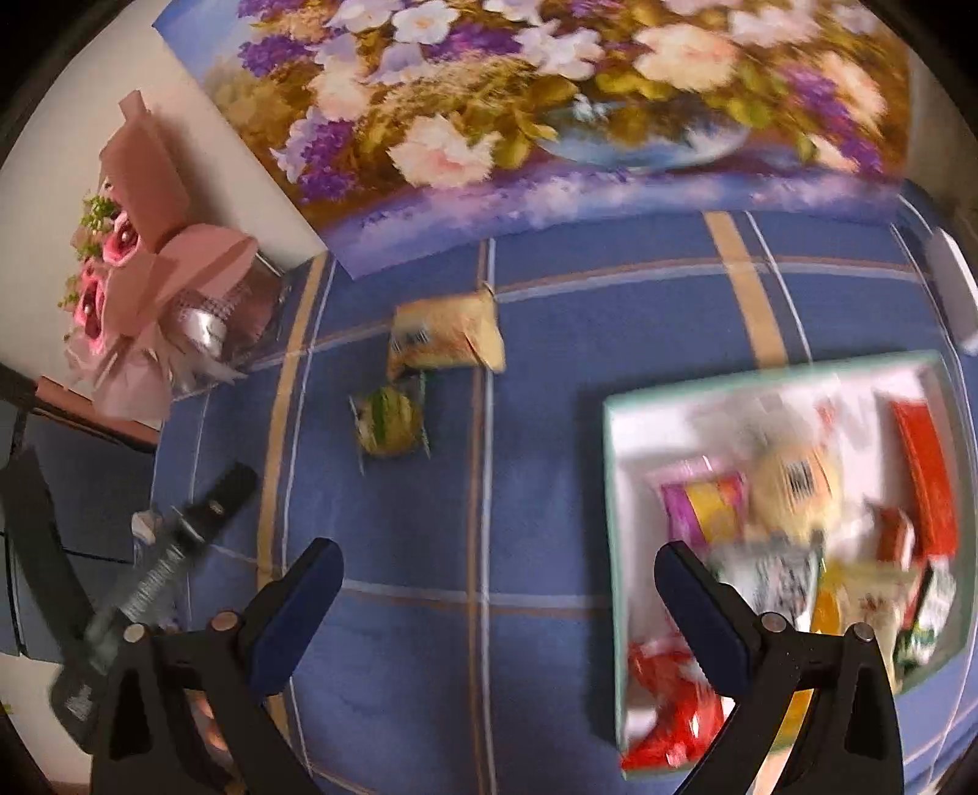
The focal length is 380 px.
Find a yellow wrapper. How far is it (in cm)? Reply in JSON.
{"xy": [433, 332], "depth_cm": 25.4}
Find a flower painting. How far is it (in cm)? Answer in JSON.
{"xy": [415, 128], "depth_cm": 21.0}
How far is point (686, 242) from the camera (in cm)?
24.4
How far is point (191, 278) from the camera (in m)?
0.208
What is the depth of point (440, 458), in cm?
26.6
